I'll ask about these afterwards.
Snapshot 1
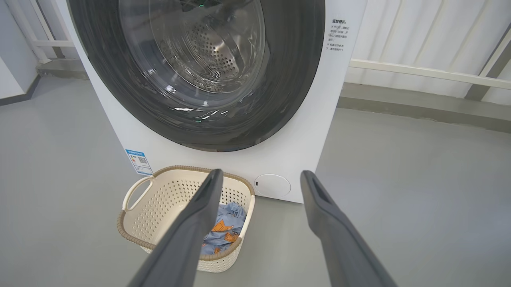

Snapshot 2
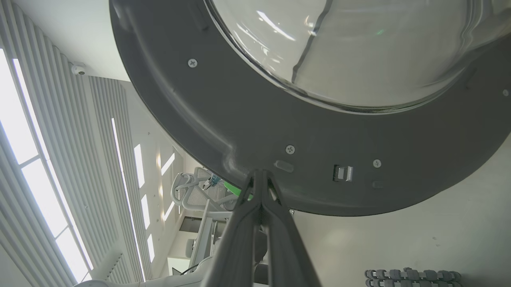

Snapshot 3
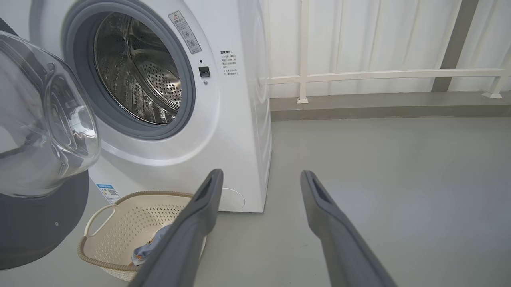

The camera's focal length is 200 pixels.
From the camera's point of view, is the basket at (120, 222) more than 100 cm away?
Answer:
no
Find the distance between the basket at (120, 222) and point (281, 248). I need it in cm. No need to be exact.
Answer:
47 cm
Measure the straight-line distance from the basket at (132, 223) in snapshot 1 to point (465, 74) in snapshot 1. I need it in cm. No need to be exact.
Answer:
roughly 161 cm
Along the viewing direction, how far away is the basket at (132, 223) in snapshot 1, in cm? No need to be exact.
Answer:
I'd estimate 44 cm.
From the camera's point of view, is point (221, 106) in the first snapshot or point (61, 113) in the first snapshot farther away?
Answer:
Point (61, 113) in the first snapshot is further away.
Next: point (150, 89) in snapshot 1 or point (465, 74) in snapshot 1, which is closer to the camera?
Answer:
The nearer one is point (150, 89) in snapshot 1.
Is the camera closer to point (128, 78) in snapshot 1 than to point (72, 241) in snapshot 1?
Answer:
yes
